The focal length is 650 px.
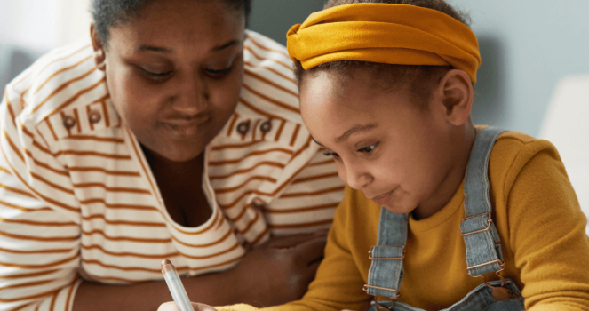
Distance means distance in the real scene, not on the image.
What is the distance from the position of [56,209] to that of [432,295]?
1.76ft

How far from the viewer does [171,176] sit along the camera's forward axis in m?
1.02

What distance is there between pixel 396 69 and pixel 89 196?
0.50 meters

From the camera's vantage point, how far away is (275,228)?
1.03 meters

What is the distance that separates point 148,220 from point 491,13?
2156 millimetres

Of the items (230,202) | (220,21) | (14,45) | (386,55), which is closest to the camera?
(386,55)

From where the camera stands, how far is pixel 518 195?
66cm

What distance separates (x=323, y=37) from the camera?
70cm

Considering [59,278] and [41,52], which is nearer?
[59,278]

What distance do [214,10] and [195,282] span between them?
0.39m

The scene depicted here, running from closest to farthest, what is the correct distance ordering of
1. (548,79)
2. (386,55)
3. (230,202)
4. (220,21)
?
1. (386,55)
2. (220,21)
3. (230,202)
4. (548,79)

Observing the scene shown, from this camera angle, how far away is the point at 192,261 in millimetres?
960

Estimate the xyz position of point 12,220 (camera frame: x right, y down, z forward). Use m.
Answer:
(-0.40, 0.09, 0.93)

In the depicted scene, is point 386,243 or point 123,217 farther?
point 123,217

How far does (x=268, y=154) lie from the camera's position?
99 centimetres

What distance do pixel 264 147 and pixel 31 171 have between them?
1.09 feet

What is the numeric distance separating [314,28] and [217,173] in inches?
14.0

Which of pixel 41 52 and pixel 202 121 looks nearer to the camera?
pixel 202 121

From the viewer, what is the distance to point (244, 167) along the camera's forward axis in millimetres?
997

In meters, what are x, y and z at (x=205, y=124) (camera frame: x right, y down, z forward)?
(-0.12, -0.04, 0.89)

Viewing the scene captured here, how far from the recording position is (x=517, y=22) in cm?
266

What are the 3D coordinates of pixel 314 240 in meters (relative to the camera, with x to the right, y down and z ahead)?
(0.03, 0.13, 0.97)

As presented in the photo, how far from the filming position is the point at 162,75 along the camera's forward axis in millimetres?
839
